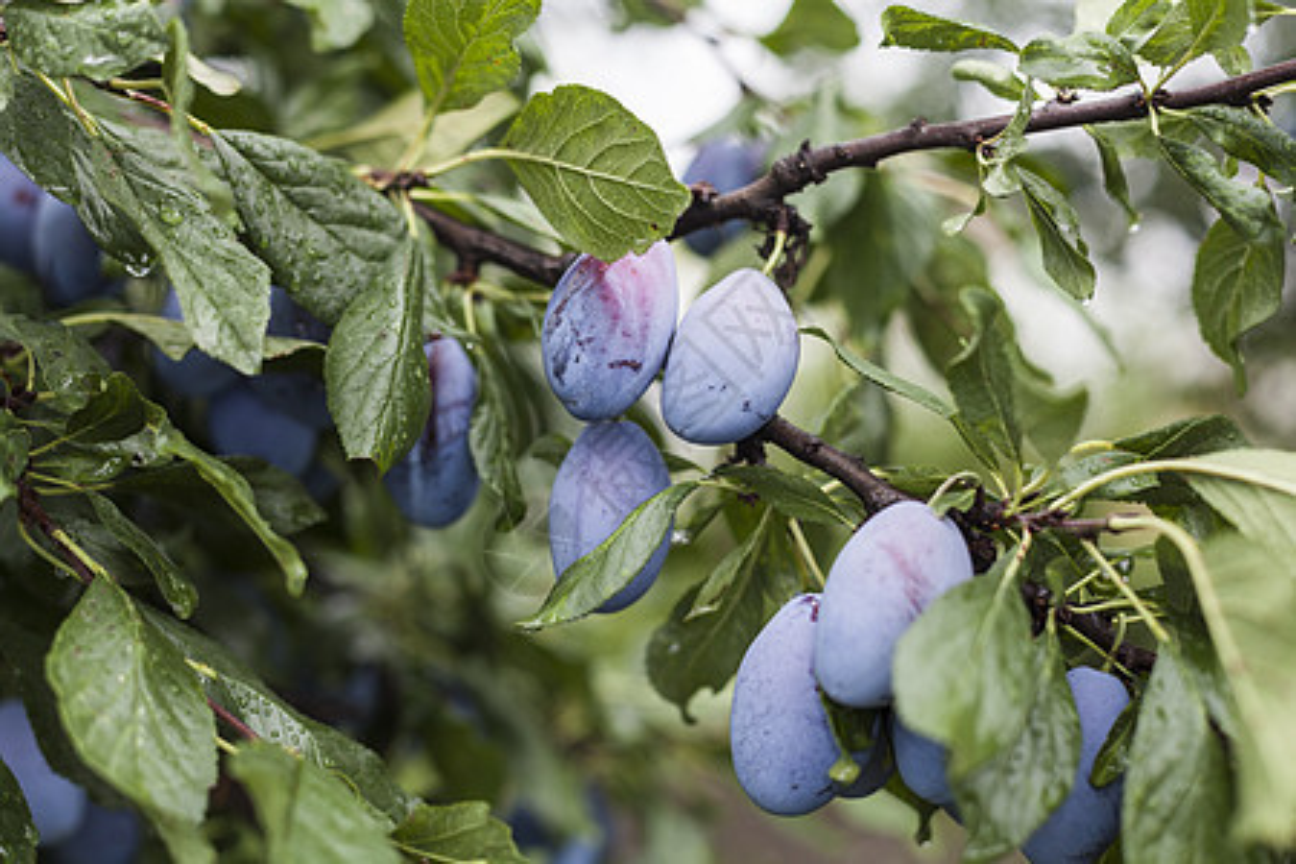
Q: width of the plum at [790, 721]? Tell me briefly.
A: The plum at [790, 721] is roughly 3.3 centimeters across.
